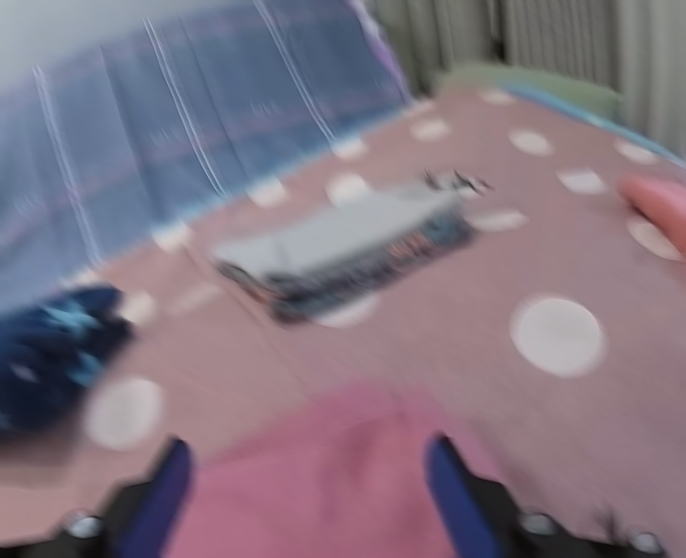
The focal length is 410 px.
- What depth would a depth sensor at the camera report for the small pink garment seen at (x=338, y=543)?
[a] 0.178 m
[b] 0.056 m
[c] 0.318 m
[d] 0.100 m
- a
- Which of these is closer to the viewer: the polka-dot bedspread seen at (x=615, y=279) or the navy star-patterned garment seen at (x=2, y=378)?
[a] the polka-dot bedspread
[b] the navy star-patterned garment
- b
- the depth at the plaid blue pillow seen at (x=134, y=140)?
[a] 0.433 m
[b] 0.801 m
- b
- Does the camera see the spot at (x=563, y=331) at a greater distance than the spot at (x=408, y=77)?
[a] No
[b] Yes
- a
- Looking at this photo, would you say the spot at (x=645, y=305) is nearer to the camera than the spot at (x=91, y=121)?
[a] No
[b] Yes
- b
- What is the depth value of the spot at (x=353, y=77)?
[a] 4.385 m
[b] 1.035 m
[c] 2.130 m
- b
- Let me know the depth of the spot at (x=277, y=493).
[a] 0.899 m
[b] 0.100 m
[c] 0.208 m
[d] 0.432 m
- c
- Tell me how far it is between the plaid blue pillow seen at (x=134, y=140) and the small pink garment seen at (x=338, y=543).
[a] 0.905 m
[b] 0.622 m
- a
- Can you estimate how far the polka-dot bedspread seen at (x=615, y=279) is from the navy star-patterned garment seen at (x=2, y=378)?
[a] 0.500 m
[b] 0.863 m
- a
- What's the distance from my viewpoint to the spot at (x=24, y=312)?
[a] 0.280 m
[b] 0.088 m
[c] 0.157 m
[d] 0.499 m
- a
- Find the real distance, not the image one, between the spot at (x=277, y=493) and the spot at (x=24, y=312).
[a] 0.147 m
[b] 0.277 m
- b
